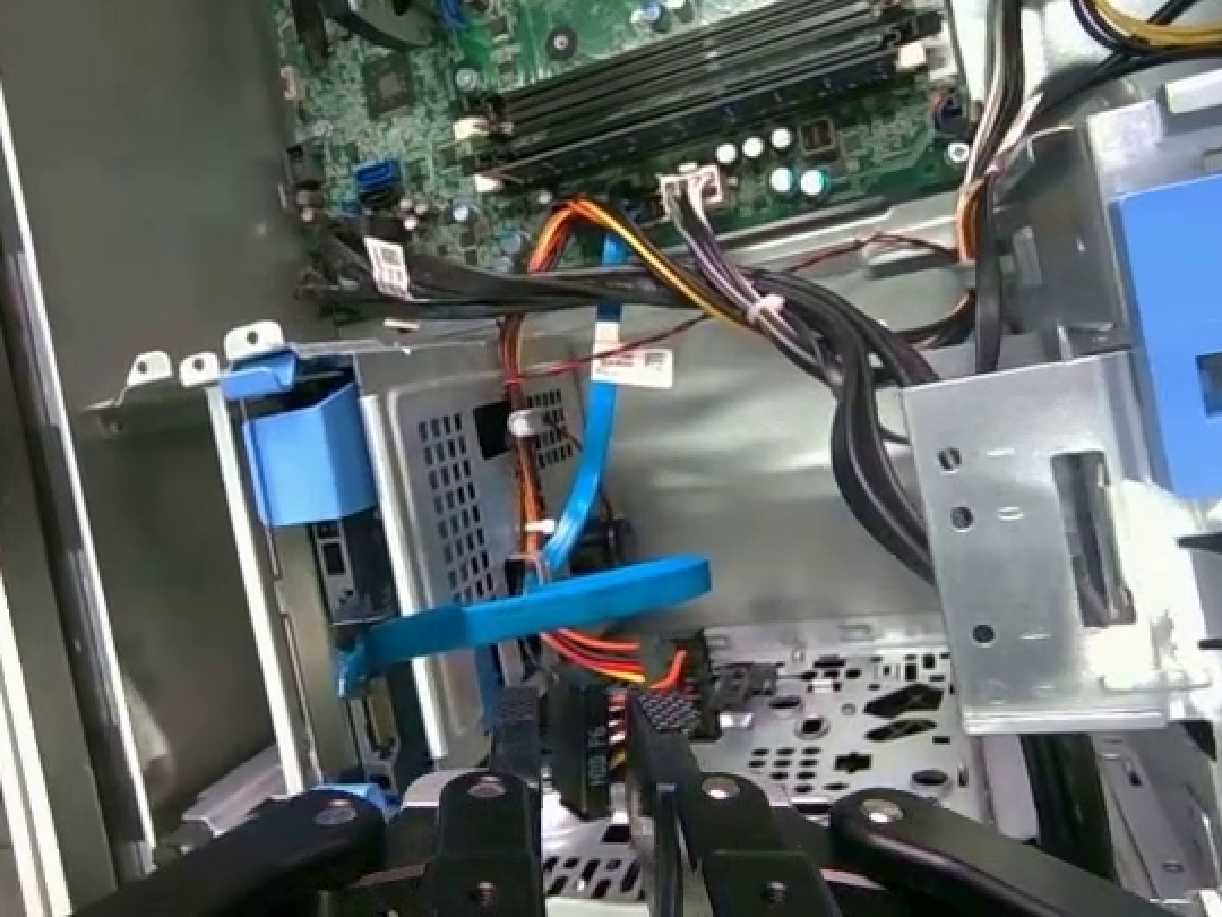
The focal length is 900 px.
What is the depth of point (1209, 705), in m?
0.142
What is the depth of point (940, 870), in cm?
9.7
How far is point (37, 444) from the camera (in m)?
0.226
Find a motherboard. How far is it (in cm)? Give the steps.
Pixel: (526, 21)
Edge pixels: (279, 50), (951, 50)
Size in the image = 951 - 279 = 672 px
Physical size ≈ 25.6 cm
Depth = focal length * physical size / size in the image = 900 * 25.6 / 672 = 34.3 cm
